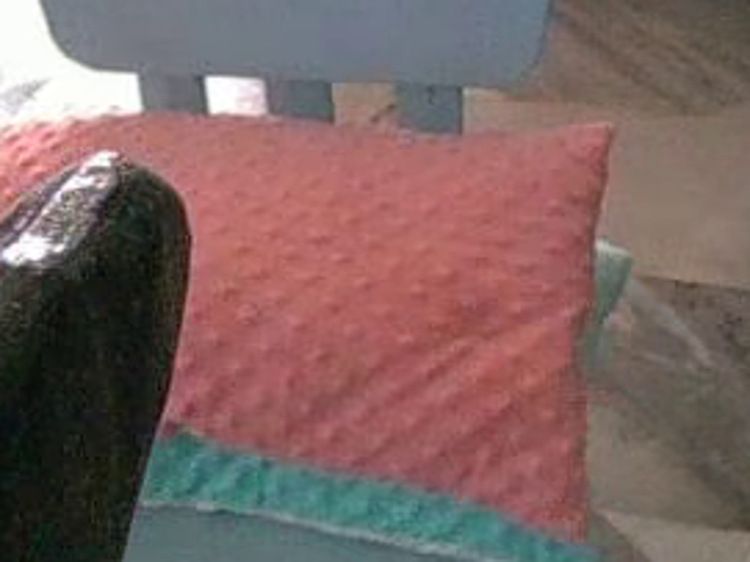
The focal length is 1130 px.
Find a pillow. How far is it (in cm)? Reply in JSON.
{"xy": [380, 383], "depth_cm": 59.8}
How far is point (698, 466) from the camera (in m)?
1.08
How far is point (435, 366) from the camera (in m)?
0.60
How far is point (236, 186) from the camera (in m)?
0.67
